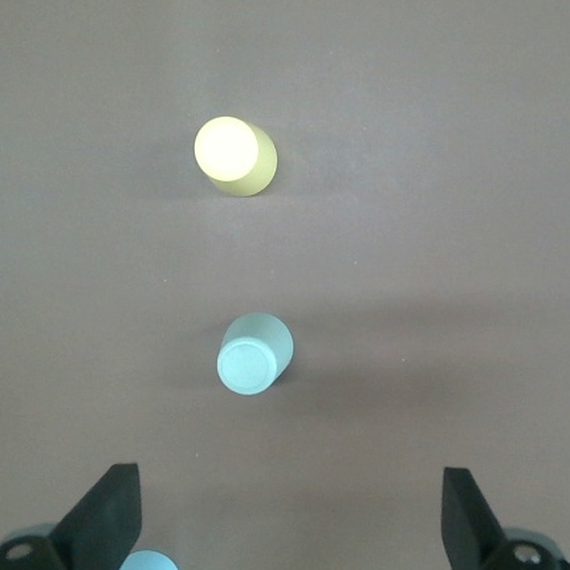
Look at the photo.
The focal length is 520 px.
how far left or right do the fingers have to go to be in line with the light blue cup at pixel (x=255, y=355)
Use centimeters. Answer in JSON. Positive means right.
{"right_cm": -5.6}

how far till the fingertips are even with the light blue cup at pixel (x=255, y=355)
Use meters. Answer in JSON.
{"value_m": 0.312}

